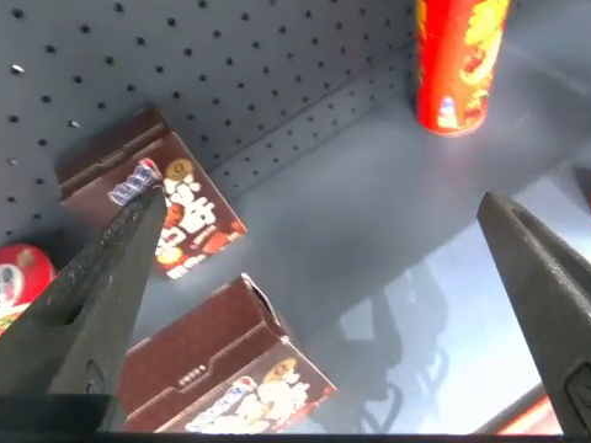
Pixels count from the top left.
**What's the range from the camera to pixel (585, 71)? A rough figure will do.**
About 41 cm.

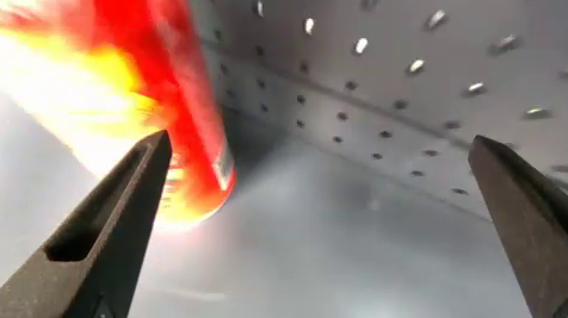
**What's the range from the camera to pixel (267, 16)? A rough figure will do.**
About 19 cm.

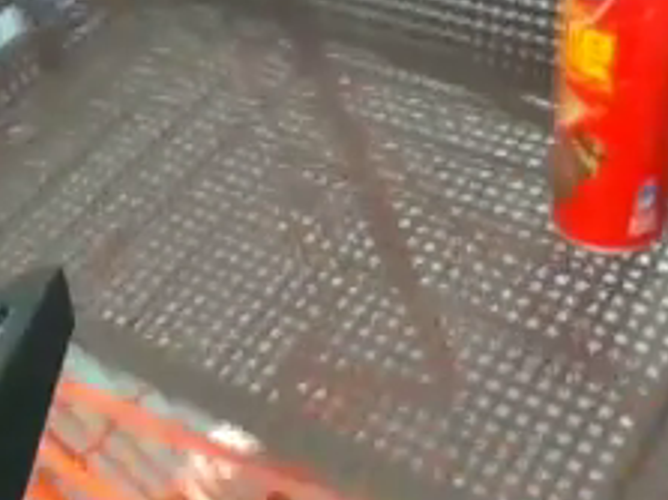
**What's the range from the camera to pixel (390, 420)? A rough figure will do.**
About 50 cm.

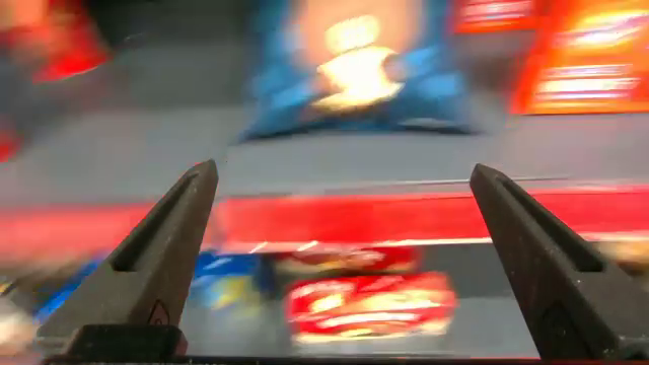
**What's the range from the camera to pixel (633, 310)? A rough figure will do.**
About 7 cm.

